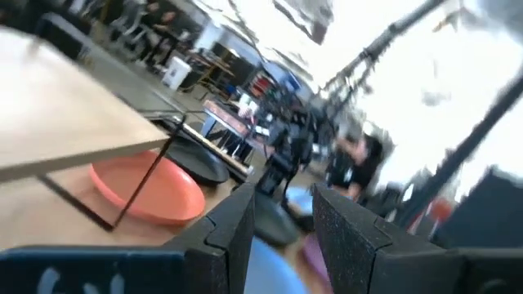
To line the gripper up with the orange plate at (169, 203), it needs to move 17.2 centimeters to the left.
The fingertips would come level with the orange plate after a forward move of 29.6 centimeters.
In the gripper's camera frame, the direction toward the orange plate is down.
